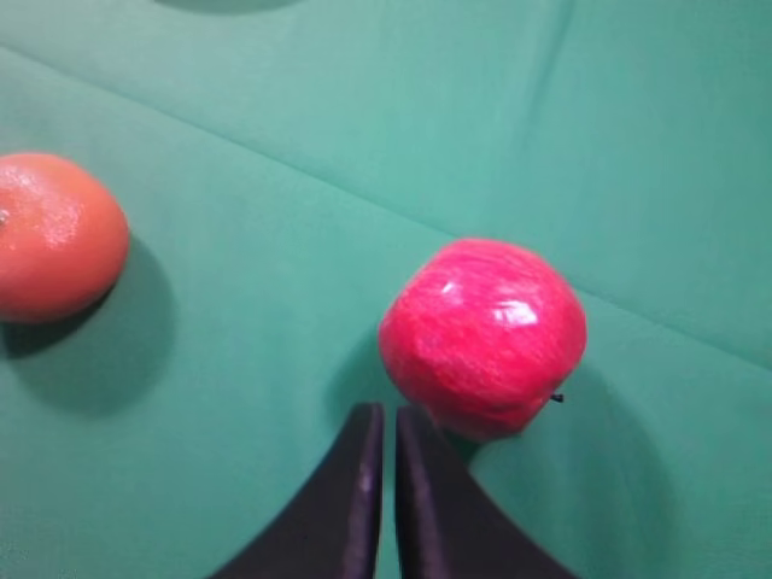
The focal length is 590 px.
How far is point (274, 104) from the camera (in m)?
0.319
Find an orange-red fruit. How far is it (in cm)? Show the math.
Position in the image: (63, 223)
Opposite edges: (65, 159), (65, 316)
Size in the image = 316 - 159 = 157 px
Physical size ≈ 7.1 cm
Depth = focal length * physical size / size in the image = 590 * 7.1 / 157 = 26.7 cm
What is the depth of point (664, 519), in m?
0.260
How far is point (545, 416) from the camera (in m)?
0.273
